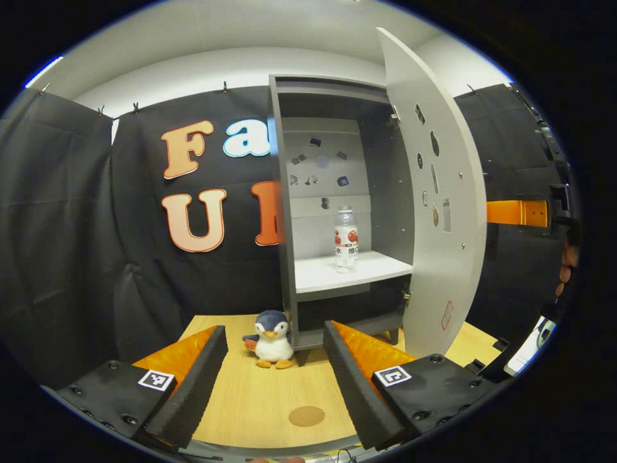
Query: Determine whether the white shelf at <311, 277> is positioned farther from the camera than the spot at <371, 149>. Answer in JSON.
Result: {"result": false}
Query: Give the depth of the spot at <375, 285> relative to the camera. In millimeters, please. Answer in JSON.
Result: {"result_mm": 794}
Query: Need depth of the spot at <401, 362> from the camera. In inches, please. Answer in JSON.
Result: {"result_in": 3.3}
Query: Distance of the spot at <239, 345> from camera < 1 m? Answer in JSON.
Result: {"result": true}
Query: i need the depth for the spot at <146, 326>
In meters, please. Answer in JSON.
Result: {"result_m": 0.718}
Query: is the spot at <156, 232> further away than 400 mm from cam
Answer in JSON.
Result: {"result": true}
